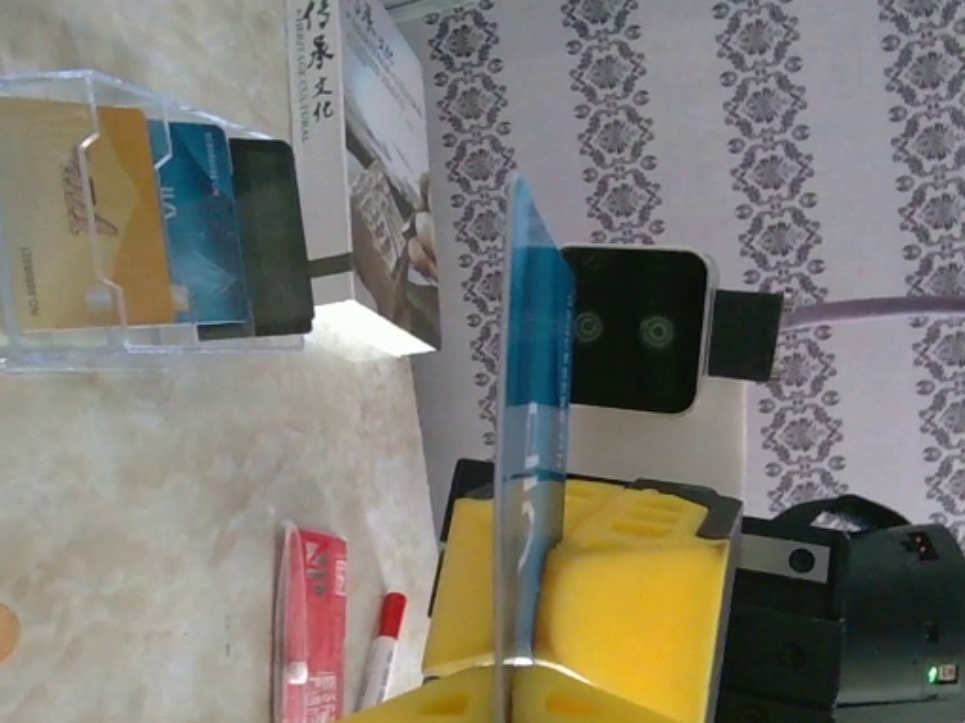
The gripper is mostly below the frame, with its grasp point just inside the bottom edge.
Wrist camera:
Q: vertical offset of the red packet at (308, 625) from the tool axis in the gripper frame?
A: down by 224 mm
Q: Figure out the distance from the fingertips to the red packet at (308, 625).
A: approximately 373 mm
